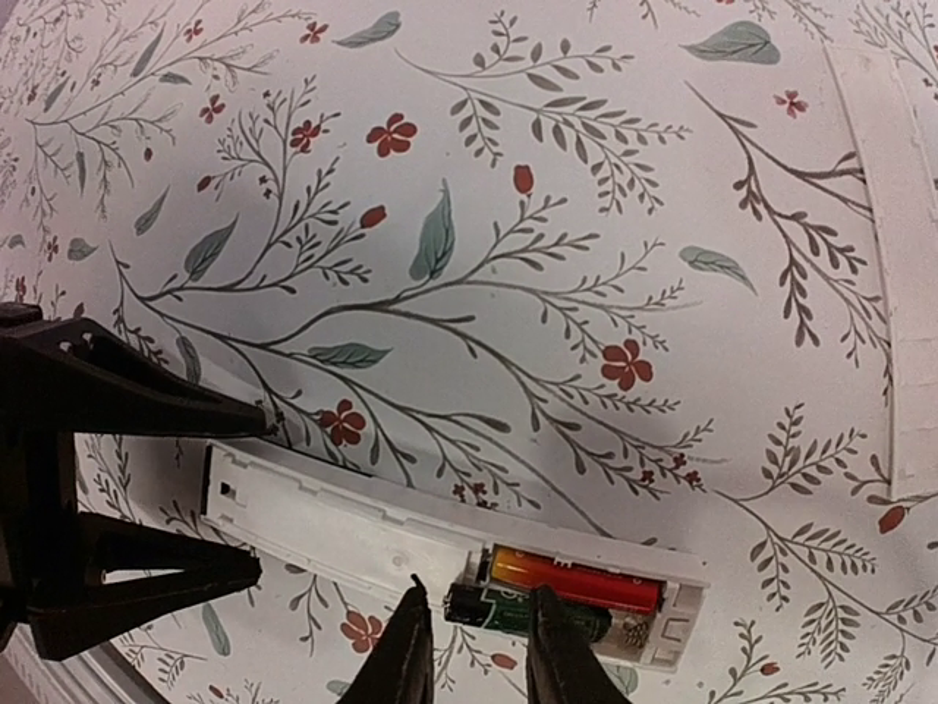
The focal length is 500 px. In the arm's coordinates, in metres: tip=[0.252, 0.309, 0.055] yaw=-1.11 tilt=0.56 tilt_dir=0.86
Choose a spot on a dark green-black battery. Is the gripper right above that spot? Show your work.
Dark green-black battery: at (484, 607)
Spot straight below the gripper: (500, 565)
Gap right in the image ≈ -0.004 m
Gap up in the image ≈ -0.009 m
Image right, in the arm's axes = (cos(yaw), sin(yaw)) = (cos(-1.11), sin(-1.11)) = (0.445, -0.896)
Image up, in the arm's axes = (-sin(yaw), cos(yaw)) = (0.896, 0.445)
Move = gap right × image right + gap up × image up = -0.004 × (0.445, -0.896) + (-0.009) × (0.896, 0.445) = (-0.010, 0.000) m
Goal = tip + move = (0.252, 0.309) + (-0.010, 0.000) = (0.242, 0.309) m
Distance to move = √((-0.010)² + 0.000²) = 0.010 m
Lined up (within 0.02 m)? 0.010 < 0.02, so yes
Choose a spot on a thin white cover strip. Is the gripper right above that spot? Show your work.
Thin white cover strip: at (887, 169)
Spot straight below the gripper: (500, 565)
Gap right in the image ≈ 0.127 m
Gap up in the image ≈ 0.107 m
Image right, in the arm's axes = (cos(yaw), sin(yaw)) = (cos(-1.11), sin(-1.11)) = (0.445, -0.896)
Image up, in the arm's axes = (-sin(yaw), cos(yaw)) = (0.896, 0.445)
Move = gap right × image right + gap up × image up = 0.127 × (0.445, -0.896) + 0.107 × (0.896, 0.445) = (0.152, -0.066) m
Goal = tip + move = (0.252, 0.309) + (0.152, -0.066) = (0.404, 0.243) m
Distance to move = √(0.152² + (-0.066)²) = 0.166 m
Lined up (within 0.02 m)? 0.166 ≥ 0.02, so no
